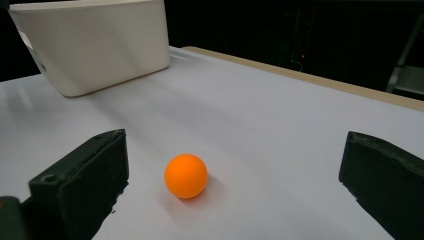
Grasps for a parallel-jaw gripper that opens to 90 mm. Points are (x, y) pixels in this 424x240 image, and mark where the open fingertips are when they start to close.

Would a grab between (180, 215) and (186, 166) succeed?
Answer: Yes

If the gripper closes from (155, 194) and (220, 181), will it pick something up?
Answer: Yes

